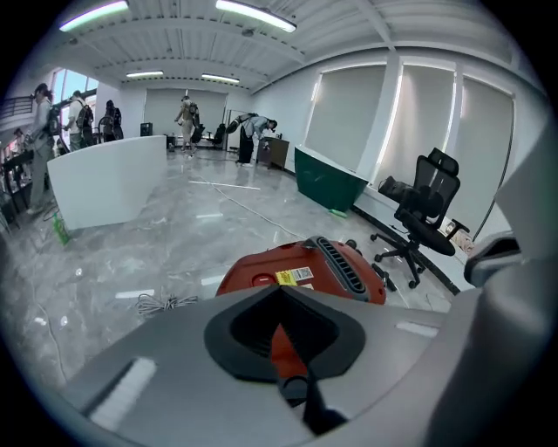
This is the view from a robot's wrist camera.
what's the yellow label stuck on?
the red object on the floor
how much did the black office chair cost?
I can't tell the chair's price from a photo.
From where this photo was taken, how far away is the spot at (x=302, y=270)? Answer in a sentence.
The camera sees the spot at (x=302, y=270) at a depth of 0.19 m.
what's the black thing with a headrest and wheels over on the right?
It's an office swivel chair.
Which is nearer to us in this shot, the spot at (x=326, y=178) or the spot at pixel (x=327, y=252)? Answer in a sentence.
Of the spot at (x=326, y=178) and the spot at pixel (x=327, y=252), the one in front from the camera's view is the spot at pixel (x=327, y=252).
